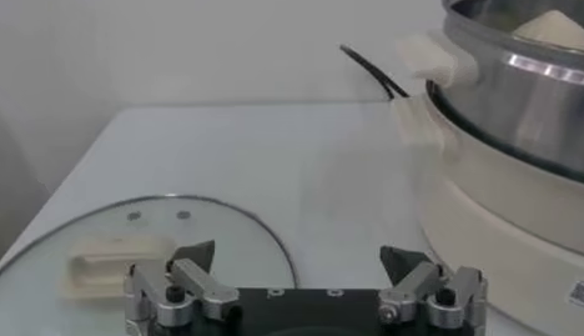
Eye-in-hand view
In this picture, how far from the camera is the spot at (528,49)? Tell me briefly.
It's roughly 25.2 cm from the lens.
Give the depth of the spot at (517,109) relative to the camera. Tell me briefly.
Somewhere near 27.2 cm.
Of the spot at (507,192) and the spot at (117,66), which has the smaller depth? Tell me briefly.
The spot at (507,192) is the nearer one.
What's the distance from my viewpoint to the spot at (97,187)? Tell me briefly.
The spot at (97,187) sits about 49.0 cm away.
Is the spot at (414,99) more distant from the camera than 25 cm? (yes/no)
yes
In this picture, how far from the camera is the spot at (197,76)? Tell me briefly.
64.9 cm.
